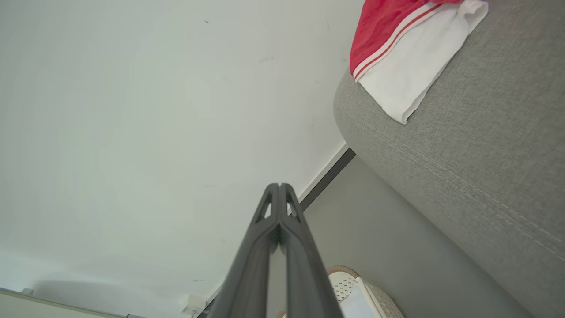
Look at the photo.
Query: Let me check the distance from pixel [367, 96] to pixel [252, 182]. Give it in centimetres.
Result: 52.2
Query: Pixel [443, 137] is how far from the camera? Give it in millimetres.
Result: 191
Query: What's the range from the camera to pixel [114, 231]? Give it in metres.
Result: 0.752
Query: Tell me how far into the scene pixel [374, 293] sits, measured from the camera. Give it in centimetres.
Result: 38.2
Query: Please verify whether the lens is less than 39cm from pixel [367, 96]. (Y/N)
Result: Y
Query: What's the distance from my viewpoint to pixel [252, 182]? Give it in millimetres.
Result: 753
